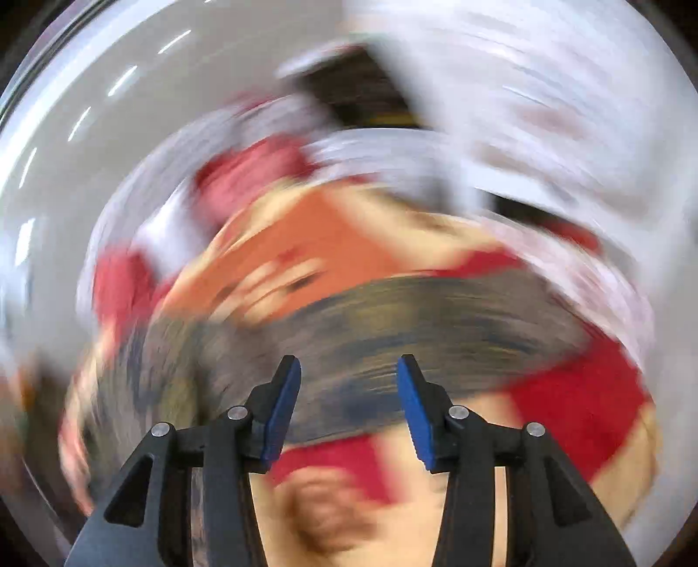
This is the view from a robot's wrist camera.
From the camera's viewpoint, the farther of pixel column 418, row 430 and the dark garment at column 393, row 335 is the dark garment at column 393, row 335.
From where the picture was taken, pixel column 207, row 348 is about 30.2 centimeters away.
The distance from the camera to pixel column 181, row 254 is 74.1 centimeters.
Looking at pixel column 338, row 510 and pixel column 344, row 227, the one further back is pixel column 344, row 227.
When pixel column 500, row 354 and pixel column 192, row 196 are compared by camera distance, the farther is pixel column 192, row 196.
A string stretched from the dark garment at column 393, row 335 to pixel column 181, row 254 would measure 79.6 centimeters.
